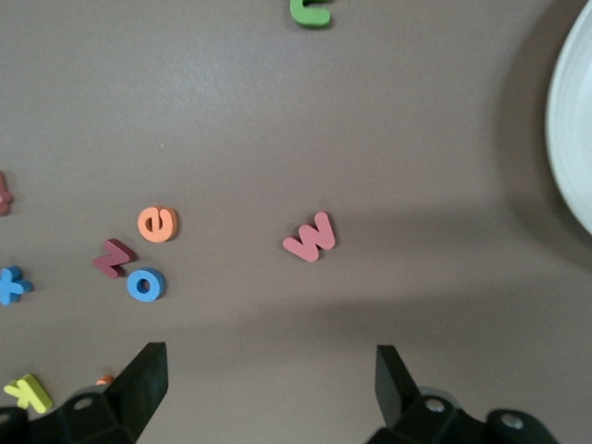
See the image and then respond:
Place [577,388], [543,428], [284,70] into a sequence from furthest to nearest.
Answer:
[577,388] > [284,70] > [543,428]

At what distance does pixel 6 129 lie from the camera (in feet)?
0.831

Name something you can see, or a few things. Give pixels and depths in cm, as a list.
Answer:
- beige plate [569,139]: 20.8 cm

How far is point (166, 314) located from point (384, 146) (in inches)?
7.84

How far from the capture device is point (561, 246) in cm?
23.1

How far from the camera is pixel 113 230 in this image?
0.261m

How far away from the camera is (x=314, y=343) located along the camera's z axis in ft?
0.863

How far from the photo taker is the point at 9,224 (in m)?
0.267

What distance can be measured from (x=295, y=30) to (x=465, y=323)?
0.740ft

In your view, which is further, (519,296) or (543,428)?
(519,296)

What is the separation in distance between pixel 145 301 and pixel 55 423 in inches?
6.51

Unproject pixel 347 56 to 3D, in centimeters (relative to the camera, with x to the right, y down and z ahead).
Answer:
(3.1, -10.4, 22.3)

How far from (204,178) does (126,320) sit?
0.421ft

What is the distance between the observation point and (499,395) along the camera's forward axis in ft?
0.841

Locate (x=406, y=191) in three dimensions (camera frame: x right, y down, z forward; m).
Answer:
(0.071, -0.021, 0.235)

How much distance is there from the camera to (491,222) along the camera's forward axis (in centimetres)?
23.3

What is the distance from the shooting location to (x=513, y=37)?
210mm
